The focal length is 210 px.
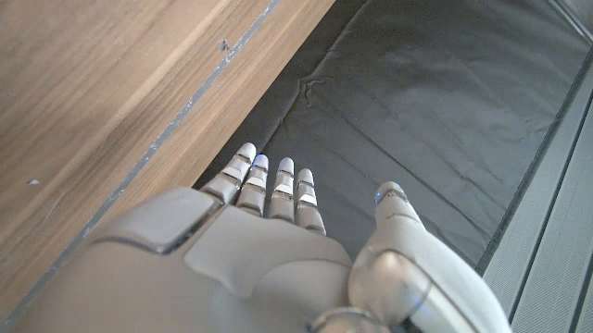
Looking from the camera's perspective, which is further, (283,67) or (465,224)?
(465,224)

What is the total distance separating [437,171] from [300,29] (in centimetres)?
54.6

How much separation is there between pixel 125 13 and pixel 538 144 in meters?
1.096

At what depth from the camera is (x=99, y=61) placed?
0.456 ft

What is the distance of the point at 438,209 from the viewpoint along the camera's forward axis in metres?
0.634

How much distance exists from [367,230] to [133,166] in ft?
1.790

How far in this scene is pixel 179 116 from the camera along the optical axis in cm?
26.3

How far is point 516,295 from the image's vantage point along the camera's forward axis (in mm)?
1047

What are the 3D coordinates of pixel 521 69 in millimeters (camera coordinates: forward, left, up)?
(705, -756, 329)

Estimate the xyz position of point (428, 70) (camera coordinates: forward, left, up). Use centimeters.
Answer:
(64.5, -40.2, 29.9)

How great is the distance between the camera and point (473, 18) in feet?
2.248

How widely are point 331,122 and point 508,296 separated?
4.187 feet

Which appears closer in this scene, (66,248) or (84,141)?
(84,141)

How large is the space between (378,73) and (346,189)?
1.101 feet

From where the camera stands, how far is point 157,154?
272mm

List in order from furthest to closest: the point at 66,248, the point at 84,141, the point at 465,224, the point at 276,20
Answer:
the point at 465,224 > the point at 276,20 > the point at 66,248 > the point at 84,141

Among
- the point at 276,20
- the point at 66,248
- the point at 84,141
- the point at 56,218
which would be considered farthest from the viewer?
the point at 276,20

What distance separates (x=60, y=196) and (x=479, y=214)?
3.026 feet

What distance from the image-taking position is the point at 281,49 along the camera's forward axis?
457mm

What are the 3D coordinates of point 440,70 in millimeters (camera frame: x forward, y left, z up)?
(652, -445, 302)

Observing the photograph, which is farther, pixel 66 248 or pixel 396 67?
pixel 396 67

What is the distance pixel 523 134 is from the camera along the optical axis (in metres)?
0.698

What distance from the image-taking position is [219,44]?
244mm
